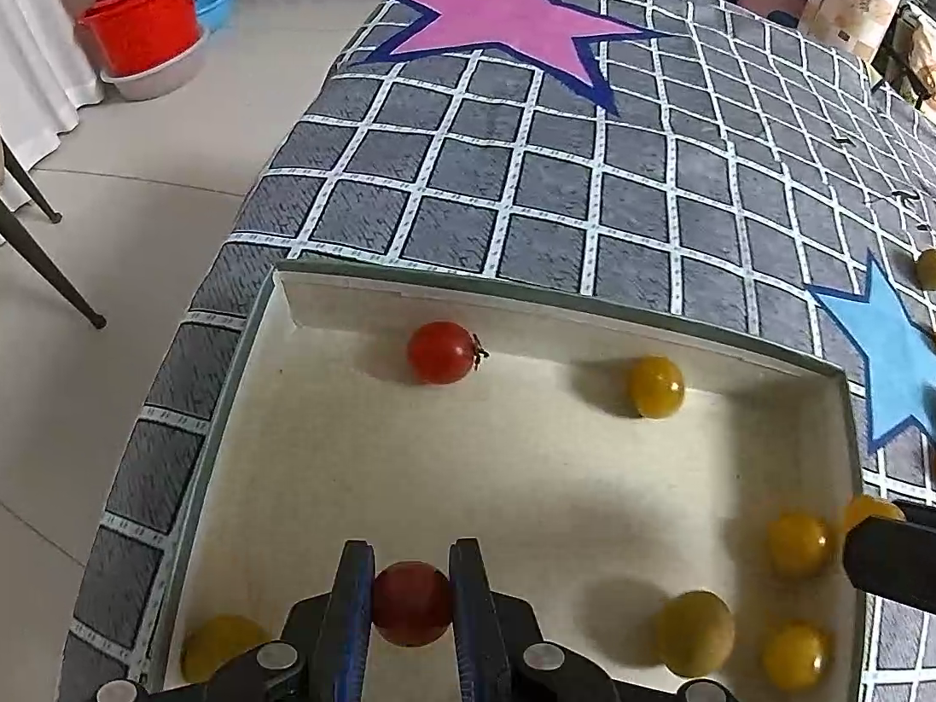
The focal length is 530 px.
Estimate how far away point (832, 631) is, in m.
0.12
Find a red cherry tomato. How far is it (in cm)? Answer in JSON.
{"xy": [442, 351], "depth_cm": 17.0}
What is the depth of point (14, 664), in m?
0.63
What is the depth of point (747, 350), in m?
0.16
